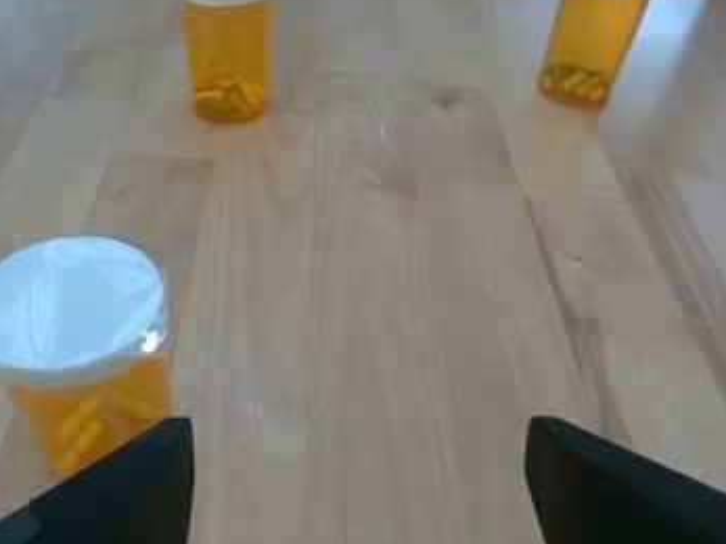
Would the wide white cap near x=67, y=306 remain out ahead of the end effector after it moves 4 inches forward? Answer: Nope.
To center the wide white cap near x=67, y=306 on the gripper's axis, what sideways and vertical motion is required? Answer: Left: 2.5 inches, then up: 0.3 inches.
